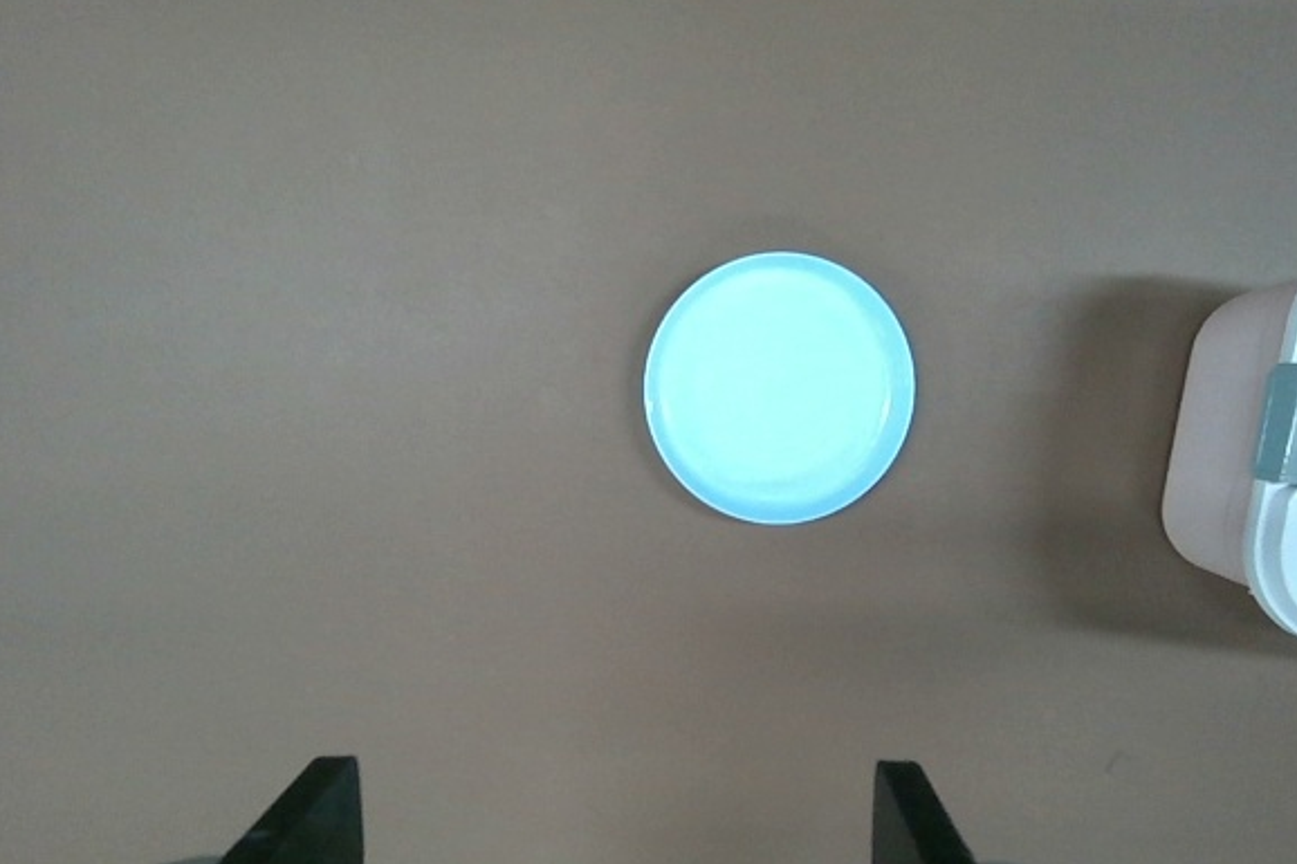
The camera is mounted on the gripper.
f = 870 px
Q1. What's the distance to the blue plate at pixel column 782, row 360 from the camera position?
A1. The blue plate at pixel column 782, row 360 sits about 23.9 inches away.

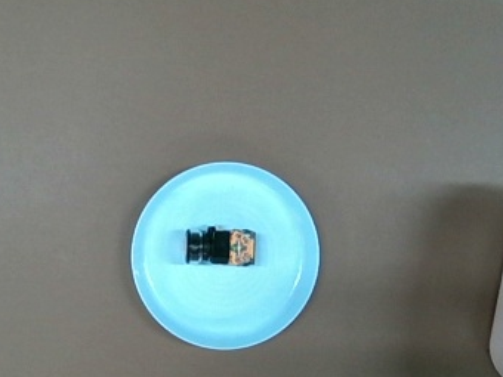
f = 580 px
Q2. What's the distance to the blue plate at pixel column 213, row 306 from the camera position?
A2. The blue plate at pixel column 213, row 306 sits about 23.0 inches away.

